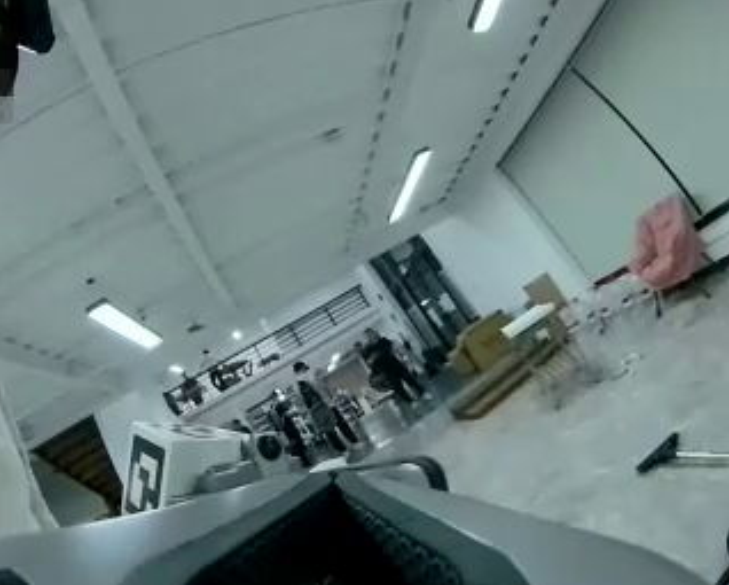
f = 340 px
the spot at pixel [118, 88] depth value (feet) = 4.0
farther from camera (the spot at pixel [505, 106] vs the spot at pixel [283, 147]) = spot at pixel [505, 106]
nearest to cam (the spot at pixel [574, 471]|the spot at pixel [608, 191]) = spot at pixel [574, 471]
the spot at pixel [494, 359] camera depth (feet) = 17.0
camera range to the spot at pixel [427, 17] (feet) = 6.4
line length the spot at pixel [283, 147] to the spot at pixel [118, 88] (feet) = 4.6
